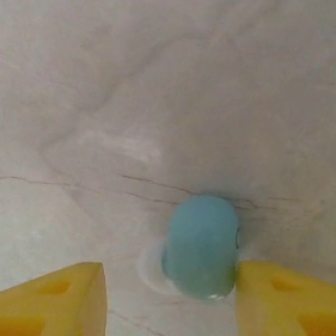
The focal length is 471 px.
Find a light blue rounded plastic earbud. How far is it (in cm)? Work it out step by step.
Position in the image: (201, 245)
Edges: (200, 195), (200, 298)
Size in pixels = 298 - 195 = 103 px
Real size ≈ 2.0 cm
Depth = focal length × real size / size in pixels = 471 × 2.0 / 103 = 9.1 cm
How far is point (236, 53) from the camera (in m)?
0.086
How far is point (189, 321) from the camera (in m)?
0.114
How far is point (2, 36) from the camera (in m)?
0.104
